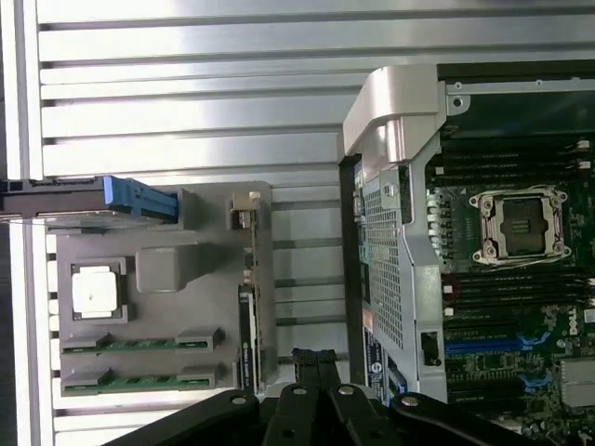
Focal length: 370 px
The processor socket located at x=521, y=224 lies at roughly 365 millimetres from the camera.
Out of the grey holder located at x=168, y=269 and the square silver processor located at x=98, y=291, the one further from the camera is the square silver processor.
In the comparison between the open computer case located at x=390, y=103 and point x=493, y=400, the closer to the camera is the open computer case located at x=390, y=103.
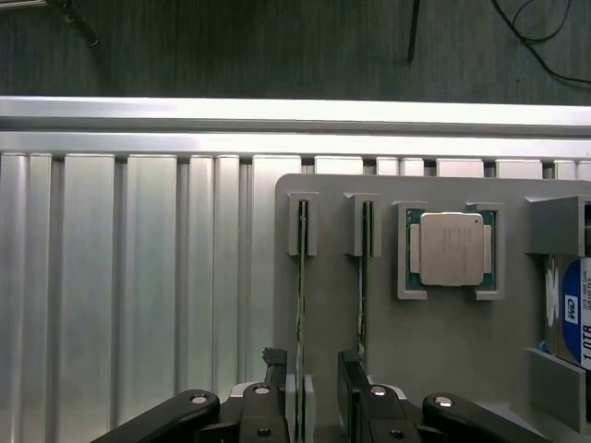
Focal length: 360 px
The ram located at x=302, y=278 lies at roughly 204 millimetres from the camera.
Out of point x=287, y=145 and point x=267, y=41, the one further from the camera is point x=267, y=41.
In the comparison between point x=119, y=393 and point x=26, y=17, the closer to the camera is point x=119, y=393.
